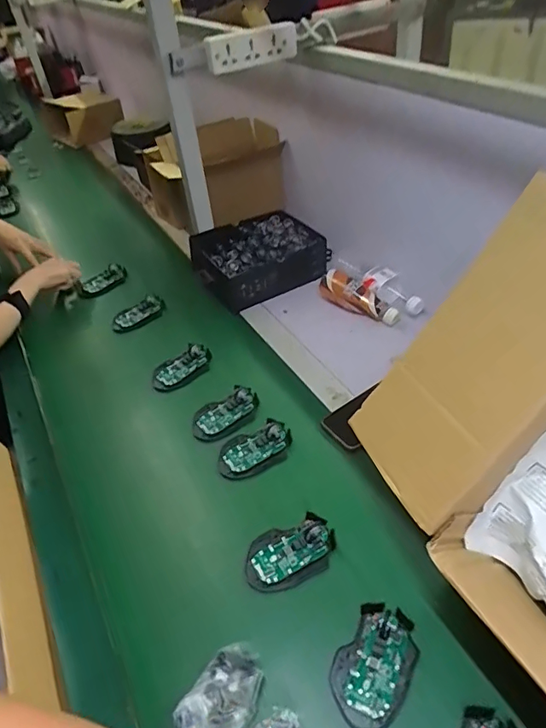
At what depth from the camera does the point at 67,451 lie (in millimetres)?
770

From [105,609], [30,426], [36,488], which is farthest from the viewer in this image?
[30,426]

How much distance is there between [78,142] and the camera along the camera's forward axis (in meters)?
1.829

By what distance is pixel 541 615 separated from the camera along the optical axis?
46.1cm

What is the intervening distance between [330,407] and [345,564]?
233 millimetres

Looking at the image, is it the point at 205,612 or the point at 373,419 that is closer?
the point at 373,419

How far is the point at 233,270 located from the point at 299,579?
25.10 inches

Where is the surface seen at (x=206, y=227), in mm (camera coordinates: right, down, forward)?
(-152, -312, 1111)

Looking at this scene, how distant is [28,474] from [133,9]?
1454 mm

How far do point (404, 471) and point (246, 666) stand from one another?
10.43 inches

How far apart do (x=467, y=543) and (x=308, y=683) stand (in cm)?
28.9

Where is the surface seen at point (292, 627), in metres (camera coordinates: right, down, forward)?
(0.025, 0.345, 0.639)

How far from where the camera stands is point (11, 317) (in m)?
0.958

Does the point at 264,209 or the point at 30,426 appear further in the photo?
the point at 264,209

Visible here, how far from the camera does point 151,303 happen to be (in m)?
0.998

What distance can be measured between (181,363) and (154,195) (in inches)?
22.99

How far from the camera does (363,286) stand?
917mm

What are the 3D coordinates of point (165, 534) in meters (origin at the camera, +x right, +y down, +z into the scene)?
(-0.142, 0.228, 0.650)

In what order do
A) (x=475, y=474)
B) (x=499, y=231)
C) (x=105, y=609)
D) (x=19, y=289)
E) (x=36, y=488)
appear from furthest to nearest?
(x=19, y=289) → (x=36, y=488) → (x=105, y=609) → (x=499, y=231) → (x=475, y=474)

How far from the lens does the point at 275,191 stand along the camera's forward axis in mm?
1150

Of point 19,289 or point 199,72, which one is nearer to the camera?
point 199,72

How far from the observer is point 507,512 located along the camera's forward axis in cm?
48.5

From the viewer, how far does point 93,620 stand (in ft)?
2.039
